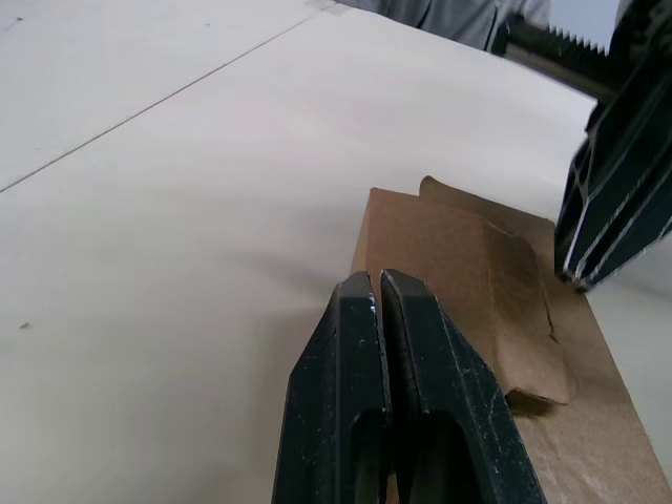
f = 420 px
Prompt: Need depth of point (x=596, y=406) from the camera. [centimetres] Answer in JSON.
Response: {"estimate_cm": 9.2}

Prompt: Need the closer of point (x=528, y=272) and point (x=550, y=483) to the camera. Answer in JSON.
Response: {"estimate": "point (x=550, y=483)"}

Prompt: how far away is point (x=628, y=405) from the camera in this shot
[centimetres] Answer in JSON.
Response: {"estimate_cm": 9.5}

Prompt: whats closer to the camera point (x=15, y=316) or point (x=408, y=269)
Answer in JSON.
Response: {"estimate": "point (x=408, y=269)"}

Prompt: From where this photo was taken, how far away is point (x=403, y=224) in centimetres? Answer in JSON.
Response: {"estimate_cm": 11.9}

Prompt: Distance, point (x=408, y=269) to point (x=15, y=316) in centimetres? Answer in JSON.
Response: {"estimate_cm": 14.1}

